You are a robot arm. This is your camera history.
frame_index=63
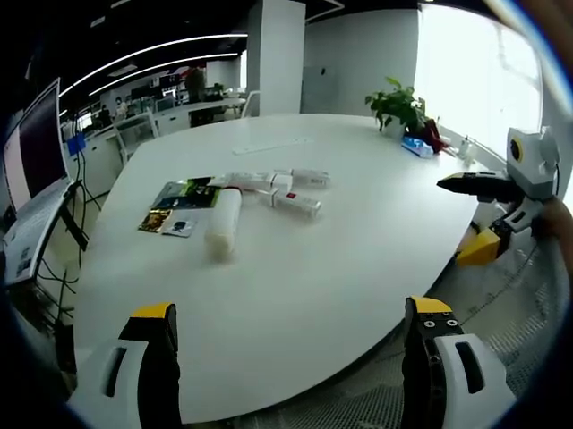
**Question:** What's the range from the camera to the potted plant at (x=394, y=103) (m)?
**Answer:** ~0.76 m.

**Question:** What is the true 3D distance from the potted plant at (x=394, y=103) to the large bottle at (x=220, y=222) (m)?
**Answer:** ~1.01 m.

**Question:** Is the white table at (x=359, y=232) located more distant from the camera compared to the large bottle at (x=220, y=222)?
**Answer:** Yes.

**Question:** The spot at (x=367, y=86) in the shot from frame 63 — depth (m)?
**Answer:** ~2.16 m.

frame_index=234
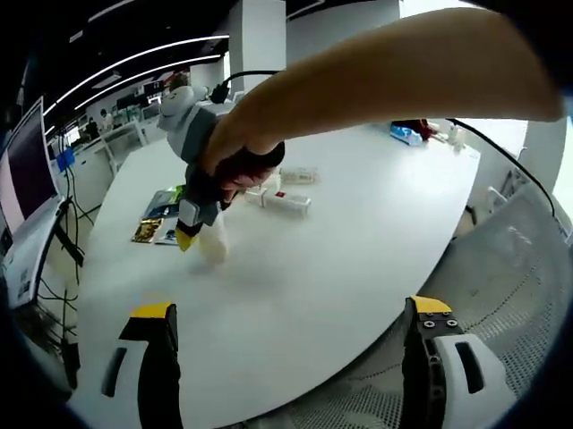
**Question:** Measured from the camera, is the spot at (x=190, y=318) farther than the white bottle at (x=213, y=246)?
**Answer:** No.

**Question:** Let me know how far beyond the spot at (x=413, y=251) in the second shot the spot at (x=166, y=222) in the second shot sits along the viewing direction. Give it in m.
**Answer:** ~0.06 m.

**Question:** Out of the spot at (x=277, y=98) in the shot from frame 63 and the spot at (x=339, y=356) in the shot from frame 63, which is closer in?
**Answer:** The spot at (x=339, y=356) in the shot from frame 63.

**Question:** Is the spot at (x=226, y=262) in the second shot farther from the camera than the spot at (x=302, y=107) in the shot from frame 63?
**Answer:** No.

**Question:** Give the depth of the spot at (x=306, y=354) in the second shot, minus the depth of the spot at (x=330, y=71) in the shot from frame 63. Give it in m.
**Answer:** -2.35 m.

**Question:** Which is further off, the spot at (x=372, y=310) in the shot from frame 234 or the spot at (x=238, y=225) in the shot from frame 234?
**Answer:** The spot at (x=238, y=225) in the shot from frame 234.

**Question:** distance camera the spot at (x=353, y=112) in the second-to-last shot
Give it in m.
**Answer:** ~2.59 m.

